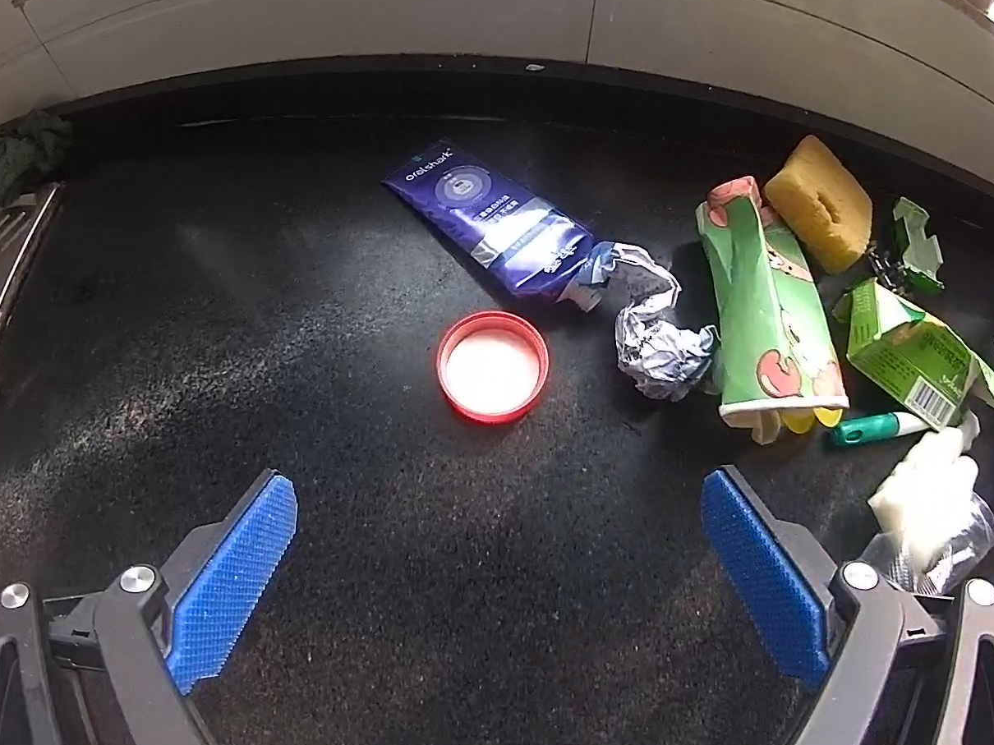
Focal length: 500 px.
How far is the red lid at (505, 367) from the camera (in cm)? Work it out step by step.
True size ≈ 5.2 cm
Endpoints: (436, 367), (548, 367)
Size in the image = 548 − 436 = 112 px
Distance = focal length × true size ÷ size in the image = 500 × 5.2 ÷ 112 = 23.2 cm
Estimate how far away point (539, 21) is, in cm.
26.3
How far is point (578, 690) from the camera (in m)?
0.182
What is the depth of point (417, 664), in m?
0.188
